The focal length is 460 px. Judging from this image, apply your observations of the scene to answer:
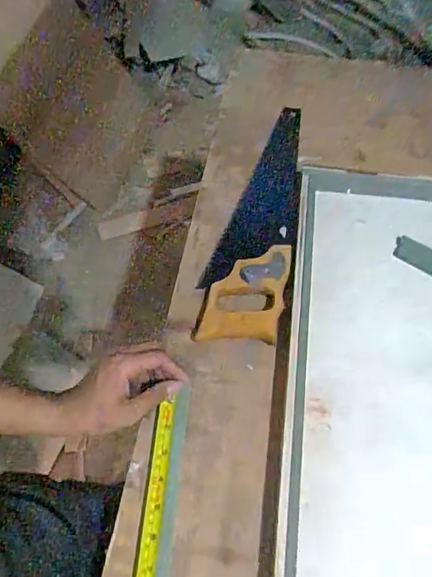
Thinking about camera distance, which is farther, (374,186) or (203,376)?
(374,186)

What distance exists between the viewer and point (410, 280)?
0.58 meters

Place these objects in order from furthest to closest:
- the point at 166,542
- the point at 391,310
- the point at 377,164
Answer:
the point at 377,164 > the point at 391,310 > the point at 166,542

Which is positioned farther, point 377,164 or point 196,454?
point 377,164

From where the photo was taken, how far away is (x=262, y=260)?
56.2cm

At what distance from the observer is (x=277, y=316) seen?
0.55 meters

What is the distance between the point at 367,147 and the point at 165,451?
0.52 m

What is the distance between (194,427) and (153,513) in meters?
0.09

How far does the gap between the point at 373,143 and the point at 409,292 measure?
259 mm

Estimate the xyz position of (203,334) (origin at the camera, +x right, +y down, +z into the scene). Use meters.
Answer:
(-0.015, 0.053, 0.538)

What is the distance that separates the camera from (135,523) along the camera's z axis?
455 mm

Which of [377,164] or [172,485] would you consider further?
[377,164]

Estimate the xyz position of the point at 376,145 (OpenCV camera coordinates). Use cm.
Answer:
(24.2, -21.6, 69.8)

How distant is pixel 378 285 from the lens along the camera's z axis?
0.57 m

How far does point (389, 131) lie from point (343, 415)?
1.463 ft

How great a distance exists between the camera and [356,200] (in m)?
0.62

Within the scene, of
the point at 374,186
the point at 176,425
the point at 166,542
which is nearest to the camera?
the point at 166,542

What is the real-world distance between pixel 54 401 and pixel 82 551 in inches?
5.68

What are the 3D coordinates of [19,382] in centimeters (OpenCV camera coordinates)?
(-18.7, 9.0, 44.2)

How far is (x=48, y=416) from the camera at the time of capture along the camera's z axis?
0.45 metres

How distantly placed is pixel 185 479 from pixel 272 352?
16.7cm

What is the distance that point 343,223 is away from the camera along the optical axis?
0.60m

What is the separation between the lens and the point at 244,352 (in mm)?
535
